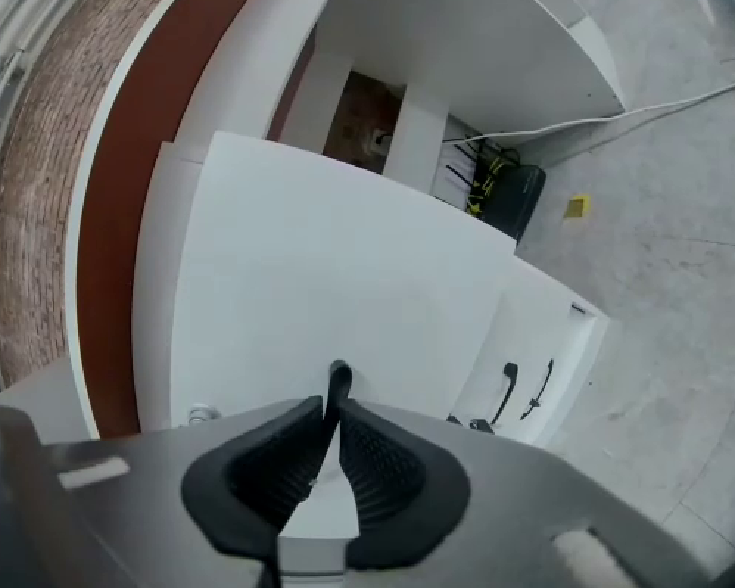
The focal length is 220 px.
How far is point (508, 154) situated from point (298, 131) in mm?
689

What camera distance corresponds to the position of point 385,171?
1.812ft

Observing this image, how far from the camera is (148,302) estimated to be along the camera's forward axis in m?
0.122

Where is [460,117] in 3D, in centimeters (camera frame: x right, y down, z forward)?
(32.7, -57.6, 61.7)

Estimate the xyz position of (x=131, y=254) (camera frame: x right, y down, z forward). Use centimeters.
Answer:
(-17.0, -2.9, 10.8)

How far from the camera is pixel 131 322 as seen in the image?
0.118m

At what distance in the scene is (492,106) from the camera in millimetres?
515

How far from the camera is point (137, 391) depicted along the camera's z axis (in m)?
0.127

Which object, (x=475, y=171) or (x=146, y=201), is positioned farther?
(x=475, y=171)

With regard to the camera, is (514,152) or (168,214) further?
(514,152)

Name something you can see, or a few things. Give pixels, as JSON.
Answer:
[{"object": "white drawer", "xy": [301, 263]}]

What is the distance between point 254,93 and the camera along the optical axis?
0.394 ft

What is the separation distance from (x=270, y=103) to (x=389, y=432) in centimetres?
21.4

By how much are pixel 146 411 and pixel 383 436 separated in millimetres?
225

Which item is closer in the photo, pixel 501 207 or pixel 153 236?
pixel 153 236

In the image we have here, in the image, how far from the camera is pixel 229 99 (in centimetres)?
11.4

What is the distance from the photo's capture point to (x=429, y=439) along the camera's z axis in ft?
0.220

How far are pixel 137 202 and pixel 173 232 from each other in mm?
36
